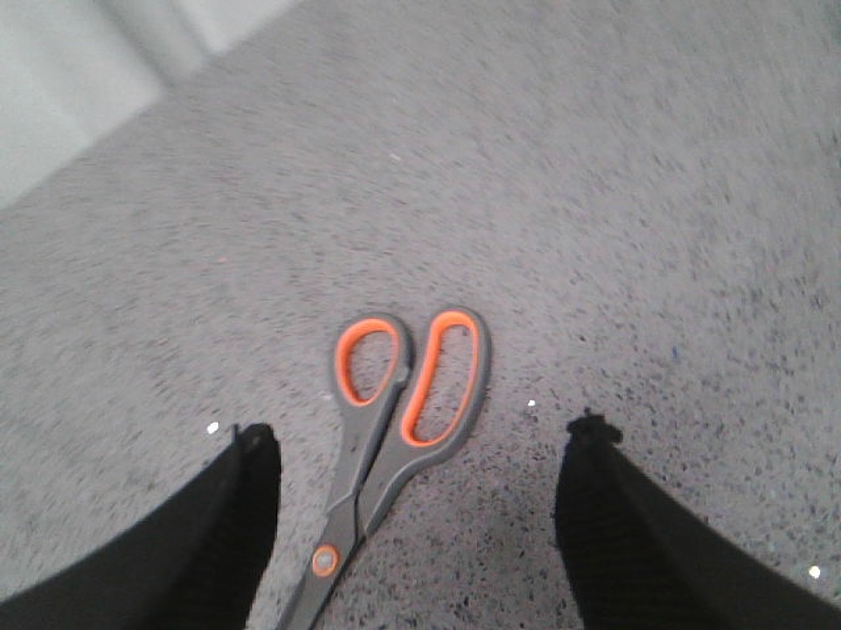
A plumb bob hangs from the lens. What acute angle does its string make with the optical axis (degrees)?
around 33°
